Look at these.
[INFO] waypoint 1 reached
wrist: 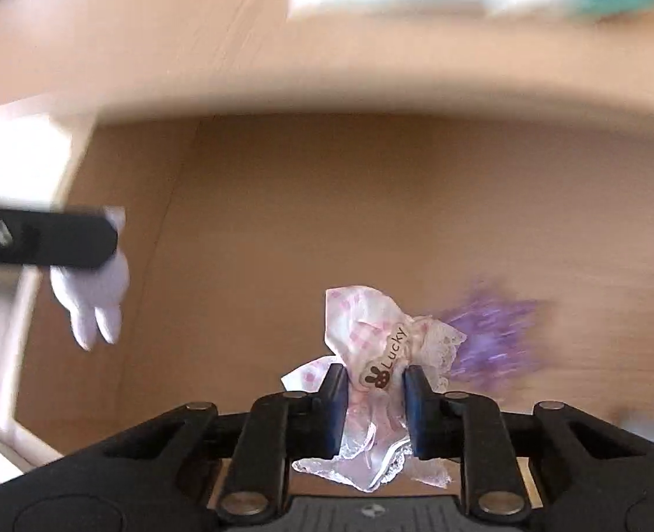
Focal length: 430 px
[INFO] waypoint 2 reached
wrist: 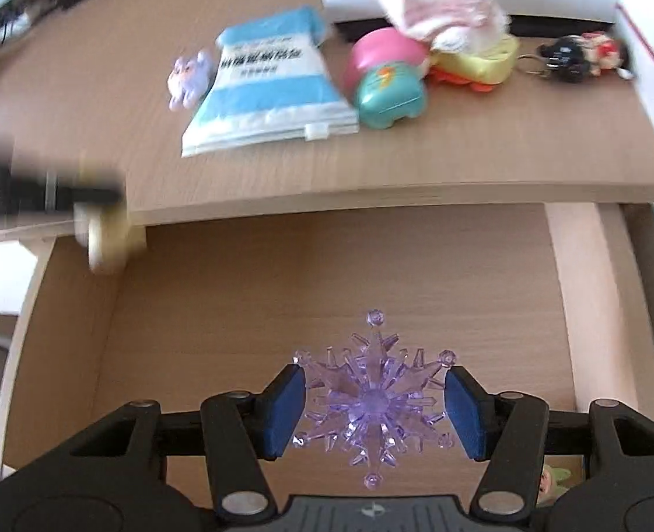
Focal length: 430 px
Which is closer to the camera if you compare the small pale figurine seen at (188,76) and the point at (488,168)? Looks like the point at (488,168).
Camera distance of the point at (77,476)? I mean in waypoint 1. Estimated at 5.6 cm.
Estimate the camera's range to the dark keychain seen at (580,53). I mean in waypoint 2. Roughly 20.4 cm.
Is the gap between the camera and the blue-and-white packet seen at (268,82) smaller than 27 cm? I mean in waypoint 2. yes
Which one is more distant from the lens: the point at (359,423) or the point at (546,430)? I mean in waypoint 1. The point at (359,423) is further.
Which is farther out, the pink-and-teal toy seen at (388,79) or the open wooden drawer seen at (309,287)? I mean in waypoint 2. The open wooden drawer is more distant.
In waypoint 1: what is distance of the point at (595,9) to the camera Somewhere near 10.9 cm.
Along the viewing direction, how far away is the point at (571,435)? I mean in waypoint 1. It's 6.9 cm away.
